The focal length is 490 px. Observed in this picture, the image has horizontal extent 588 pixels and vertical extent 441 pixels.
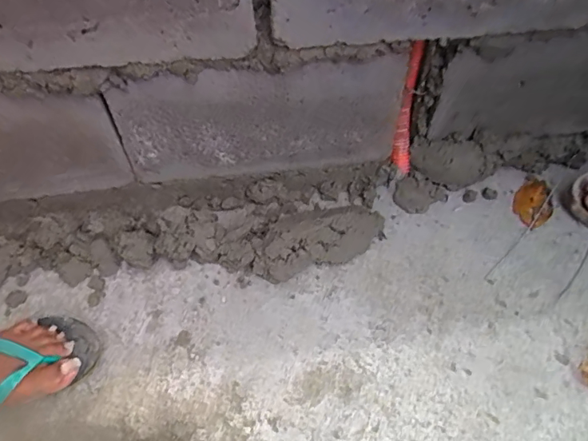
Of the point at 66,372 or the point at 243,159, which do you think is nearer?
the point at 66,372

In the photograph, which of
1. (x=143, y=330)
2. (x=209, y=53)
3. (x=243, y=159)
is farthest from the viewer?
(x=243, y=159)

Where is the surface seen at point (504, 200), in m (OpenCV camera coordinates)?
(0.337, -0.031, 0.780)

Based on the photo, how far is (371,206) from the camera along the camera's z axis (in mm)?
762

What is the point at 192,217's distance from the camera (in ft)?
2.328

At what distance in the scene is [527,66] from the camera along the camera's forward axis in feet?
2.232

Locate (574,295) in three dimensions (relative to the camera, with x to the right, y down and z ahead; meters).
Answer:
(0.394, 0.105, 0.684)

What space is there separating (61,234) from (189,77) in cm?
31.1

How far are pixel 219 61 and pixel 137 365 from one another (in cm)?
39.4

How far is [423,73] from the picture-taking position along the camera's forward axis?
0.665 meters

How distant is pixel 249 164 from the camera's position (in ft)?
2.423

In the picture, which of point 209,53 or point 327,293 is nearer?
point 209,53

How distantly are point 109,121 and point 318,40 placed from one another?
0.963 ft

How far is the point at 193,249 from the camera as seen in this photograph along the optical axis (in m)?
0.705

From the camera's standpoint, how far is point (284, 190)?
2.532 ft

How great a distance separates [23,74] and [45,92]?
2.9cm

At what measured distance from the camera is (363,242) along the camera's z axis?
2.356ft

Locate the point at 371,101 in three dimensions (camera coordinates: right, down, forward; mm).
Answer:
(108, -165, 676)

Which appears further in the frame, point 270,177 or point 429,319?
point 270,177

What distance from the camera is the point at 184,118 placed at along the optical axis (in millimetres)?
652

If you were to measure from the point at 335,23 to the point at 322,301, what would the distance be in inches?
14.14

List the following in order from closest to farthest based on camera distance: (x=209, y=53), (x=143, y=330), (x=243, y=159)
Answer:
1. (x=209, y=53)
2. (x=143, y=330)
3. (x=243, y=159)

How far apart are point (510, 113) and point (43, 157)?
2.273 ft
